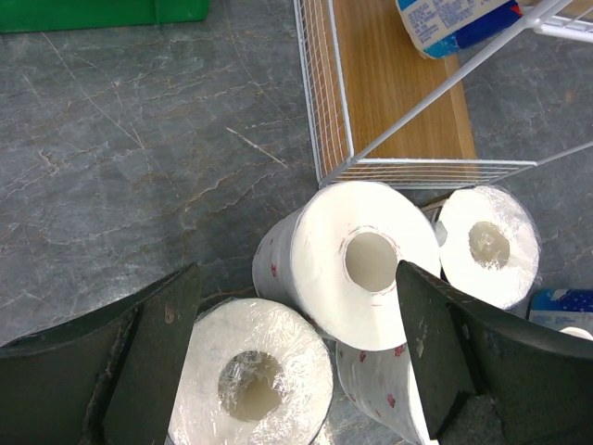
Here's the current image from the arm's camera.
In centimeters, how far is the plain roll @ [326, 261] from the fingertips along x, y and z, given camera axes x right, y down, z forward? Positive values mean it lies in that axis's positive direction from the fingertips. (1.7, 0.5, 7.4)
